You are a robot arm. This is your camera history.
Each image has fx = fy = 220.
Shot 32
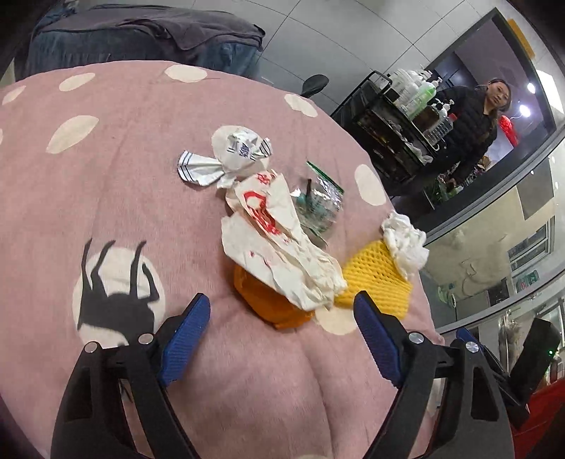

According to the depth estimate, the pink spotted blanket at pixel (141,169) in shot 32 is 14.5 centimeters from the camera.
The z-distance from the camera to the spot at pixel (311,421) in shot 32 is 10.9 centimeters.
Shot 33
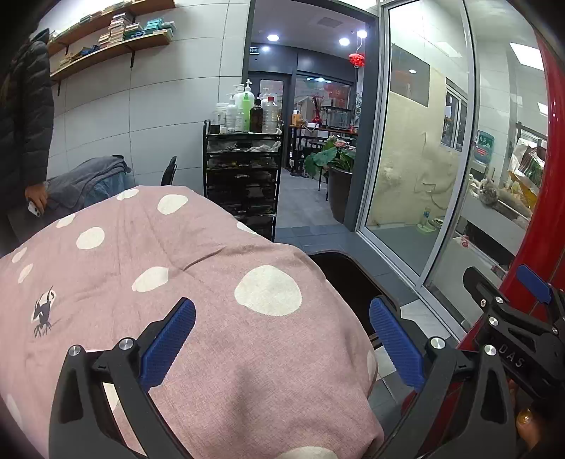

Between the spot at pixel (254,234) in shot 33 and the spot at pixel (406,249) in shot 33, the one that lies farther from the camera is the spot at pixel (406,249) in shot 33.
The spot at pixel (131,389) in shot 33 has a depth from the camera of 4.1 centimeters.
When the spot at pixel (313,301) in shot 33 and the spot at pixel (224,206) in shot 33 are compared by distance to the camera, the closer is the spot at pixel (313,301) in shot 33.
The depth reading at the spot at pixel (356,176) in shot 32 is 28.2 centimeters.
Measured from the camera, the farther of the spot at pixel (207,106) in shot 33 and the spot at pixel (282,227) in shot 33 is the spot at pixel (282,227) in shot 33.
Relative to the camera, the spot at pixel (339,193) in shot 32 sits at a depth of 24.4 centimeters.
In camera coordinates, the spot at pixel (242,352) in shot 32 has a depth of 12.4 centimeters.
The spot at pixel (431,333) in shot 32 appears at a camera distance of 20.6 centimeters.
